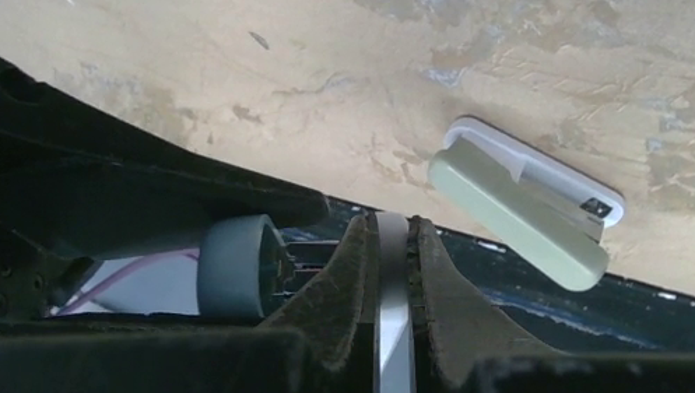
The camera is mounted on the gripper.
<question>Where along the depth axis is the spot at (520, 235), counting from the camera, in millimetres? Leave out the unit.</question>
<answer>306</answer>
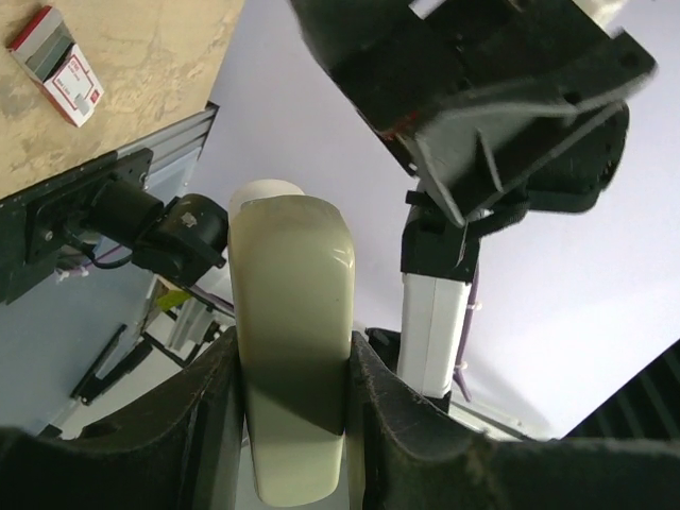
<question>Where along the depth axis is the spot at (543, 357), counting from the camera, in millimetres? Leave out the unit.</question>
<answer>884</answer>
